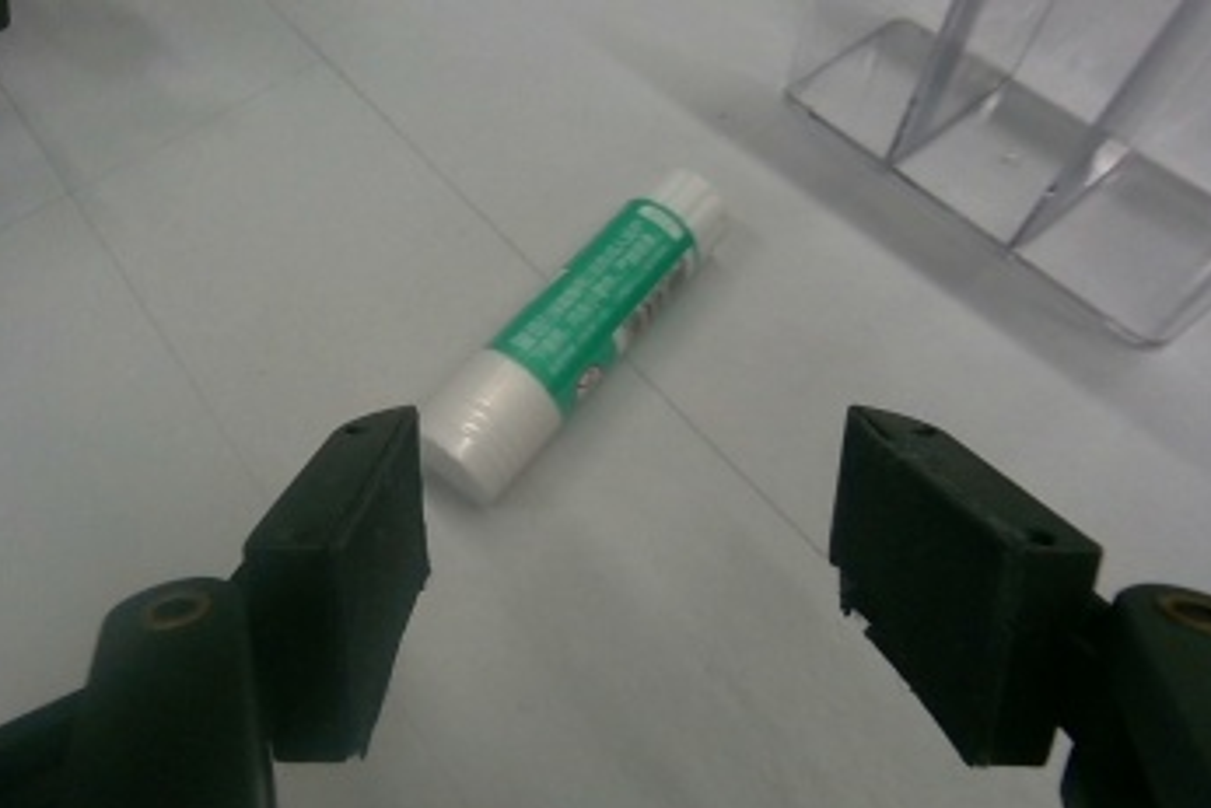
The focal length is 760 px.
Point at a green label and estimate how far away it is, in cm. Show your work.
Location: (565, 337)
Endpoints: (567, 265), (636, 335)
Size in the image = sqrt((636 - 567)^2 + (335 - 265)^2) = 98 px
Physical size: about 2.3 cm
Distance = focal length * physical size / size in the image = 760 * 2.3 / 98 = 17.8 cm
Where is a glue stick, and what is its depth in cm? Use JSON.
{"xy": [495, 414], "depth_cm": 16.3}
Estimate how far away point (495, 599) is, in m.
0.17
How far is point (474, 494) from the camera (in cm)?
16.8
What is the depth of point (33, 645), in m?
0.17
